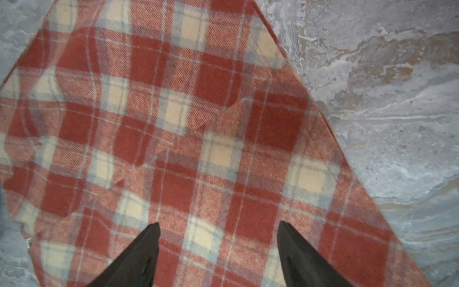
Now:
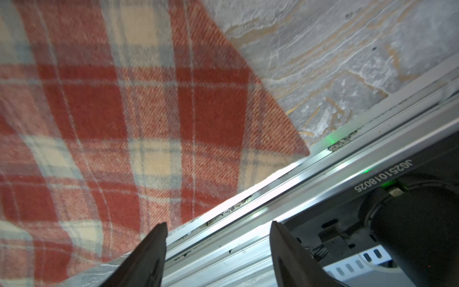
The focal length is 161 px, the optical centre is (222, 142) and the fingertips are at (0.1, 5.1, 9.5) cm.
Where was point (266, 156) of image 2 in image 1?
out of view
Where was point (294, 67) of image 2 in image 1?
[424, 237]
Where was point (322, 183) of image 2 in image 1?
out of view
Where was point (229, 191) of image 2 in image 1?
out of view
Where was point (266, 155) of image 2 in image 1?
out of view
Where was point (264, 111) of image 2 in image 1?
[406, 270]
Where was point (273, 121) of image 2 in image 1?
[415, 282]
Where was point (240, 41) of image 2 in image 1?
[380, 207]
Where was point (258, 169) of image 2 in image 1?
out of view
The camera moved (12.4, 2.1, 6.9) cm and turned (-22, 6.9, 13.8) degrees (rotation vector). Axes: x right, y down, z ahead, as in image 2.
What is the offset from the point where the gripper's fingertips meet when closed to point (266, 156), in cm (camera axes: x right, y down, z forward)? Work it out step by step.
In image 1: out of view, so can't triangulate
Depth by eye: about 12.5 cm
Right of the camera = (x - centre x) * depth / focal length = (266 - 222) * 12.5 / 161 = 3.4 cm
Down from the camera = (y - centre y) * depth / focal length = (156 - 142) * 12.5 / 161 = 1.1 cm
Offset = (right, down, depth) - fingertips = (3.4, 1.1, 12.5) - (0.1, 5.1, 9.5) = (3.3, -4.0, 3.0) cm
If I closed now, would that point be between the fingertips? no
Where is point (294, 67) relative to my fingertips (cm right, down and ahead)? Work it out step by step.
In image 1: (424, 237)
Lens distortion: small
With the camera's turn undone = (424, 237) rotated by (22, -6.9, -13.8) degrees = (375, 123)
Shift in x = 375 - 294 = 81 px
Pixels from centre = 375 - 222 = 153 px
Depth = (focal length * move right - pixels from centre * move ahead) / shift = (161 * 12.4 - 153 * 6.9) / 81 = (1996.4 - 1055.7) / 81 = 940.7 / 81 = 11.6 cm
Right of the camera: about 5.2 cm
Down from the camera: about -5.0 cm
Offset = (right, down, depth) - fingertips = (5.2, -5.0, 11.6) - (0.1, 5.1, 9.5) = (5.1, -10.1, 2.1) cm
If I closed now, would that point be between the fingertips? no
